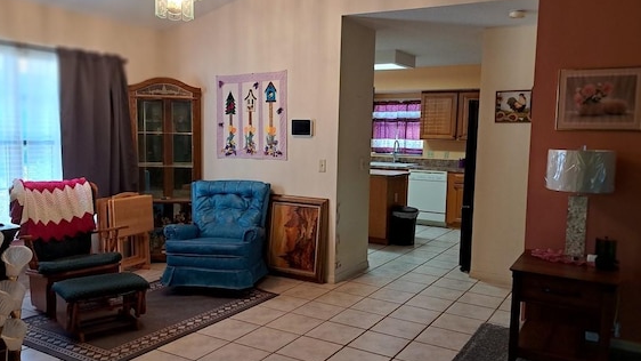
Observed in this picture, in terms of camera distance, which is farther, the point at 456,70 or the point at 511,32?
the point at 456,70

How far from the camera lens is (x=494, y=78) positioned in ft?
14.5

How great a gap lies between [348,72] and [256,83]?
0.96 metres

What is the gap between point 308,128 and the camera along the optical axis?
4488 mm

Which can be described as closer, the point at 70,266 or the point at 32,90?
the point at 70,266

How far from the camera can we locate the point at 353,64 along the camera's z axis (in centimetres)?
451

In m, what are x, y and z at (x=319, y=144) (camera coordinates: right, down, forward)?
(0.00, -0.33, 4.47)

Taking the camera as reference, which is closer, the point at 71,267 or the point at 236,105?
the point at 71,267

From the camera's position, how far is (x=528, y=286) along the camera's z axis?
8.91ft

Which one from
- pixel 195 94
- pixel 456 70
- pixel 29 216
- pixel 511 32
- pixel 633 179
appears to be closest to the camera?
pixel 633 179

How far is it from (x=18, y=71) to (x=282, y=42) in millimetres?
2243

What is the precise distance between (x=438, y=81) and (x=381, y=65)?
1432mm

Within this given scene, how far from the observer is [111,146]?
15.6 ft

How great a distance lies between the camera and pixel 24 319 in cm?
353

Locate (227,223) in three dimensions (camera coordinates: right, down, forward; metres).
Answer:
(-0.87, 0.40, 4.53)

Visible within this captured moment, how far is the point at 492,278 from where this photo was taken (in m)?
4.58

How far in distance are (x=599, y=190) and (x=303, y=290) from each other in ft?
8.19

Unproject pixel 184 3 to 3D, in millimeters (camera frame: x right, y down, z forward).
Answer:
(-872, -1128, 3092)

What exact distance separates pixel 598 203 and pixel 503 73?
1.73m

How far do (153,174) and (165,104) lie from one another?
0.76 metres

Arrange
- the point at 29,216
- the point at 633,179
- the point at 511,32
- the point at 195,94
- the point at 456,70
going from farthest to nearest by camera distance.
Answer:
the point at 456,70
the point at 195,94
the point at 511,32
the point at 29,216
the point at 633,179

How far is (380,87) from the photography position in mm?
8156

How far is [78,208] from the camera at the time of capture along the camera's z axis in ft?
13.0
